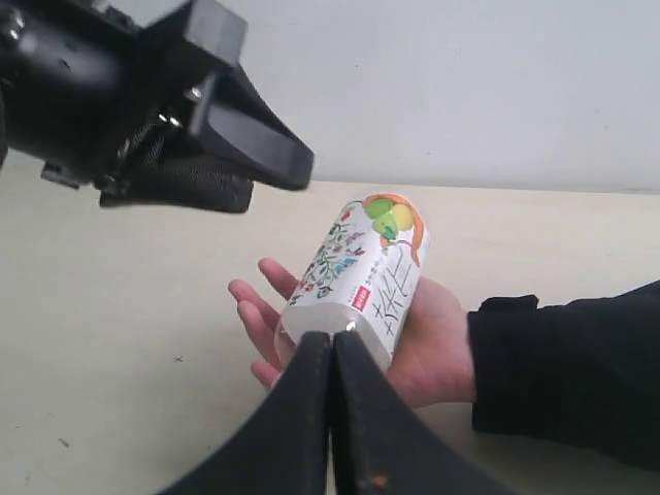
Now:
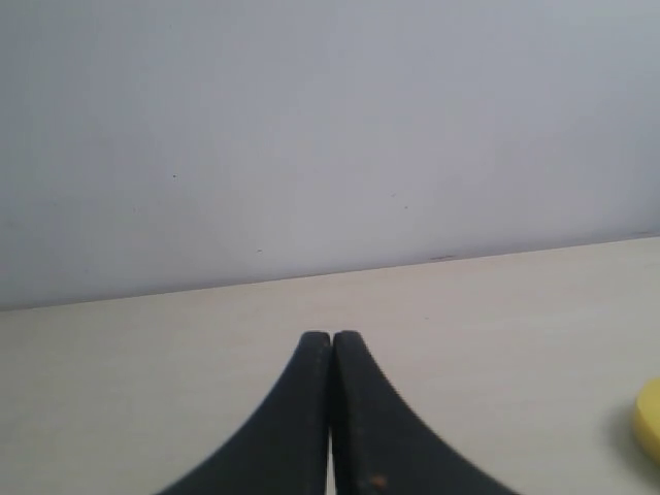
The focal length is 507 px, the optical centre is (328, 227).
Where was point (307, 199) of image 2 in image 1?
[493, 106]
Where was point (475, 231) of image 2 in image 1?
out of view
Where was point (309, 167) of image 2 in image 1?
[503, 71]
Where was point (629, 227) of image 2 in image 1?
out of view
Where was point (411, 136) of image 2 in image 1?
[636, 46]
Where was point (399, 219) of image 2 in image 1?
[595, 141]
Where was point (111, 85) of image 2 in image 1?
out of view
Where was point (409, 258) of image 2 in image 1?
[596, 186]
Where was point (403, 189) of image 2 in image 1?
[609, 107]
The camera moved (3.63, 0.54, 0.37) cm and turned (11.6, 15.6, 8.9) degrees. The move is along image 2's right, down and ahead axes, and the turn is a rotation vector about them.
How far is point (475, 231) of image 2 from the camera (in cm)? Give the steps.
In image 1: out of view, so can't triangulate
Depth by eye ≈ 70.4 cm
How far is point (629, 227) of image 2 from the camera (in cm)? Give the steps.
In image 1: out of view, so can't triangulate
Depth by eye ≈ 70.5 cm
